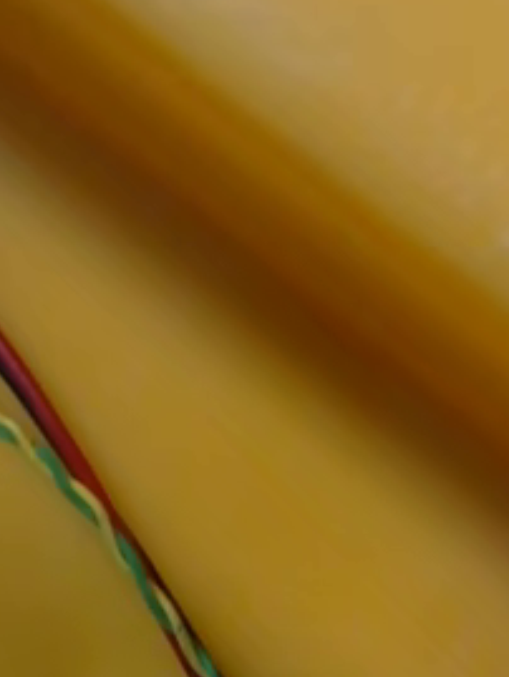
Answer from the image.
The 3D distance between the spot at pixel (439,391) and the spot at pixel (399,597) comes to 24 mm.
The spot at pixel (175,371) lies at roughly 114 mm from the camera.
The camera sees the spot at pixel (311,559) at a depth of 113 mm.
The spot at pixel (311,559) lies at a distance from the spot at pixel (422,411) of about 21 mm.
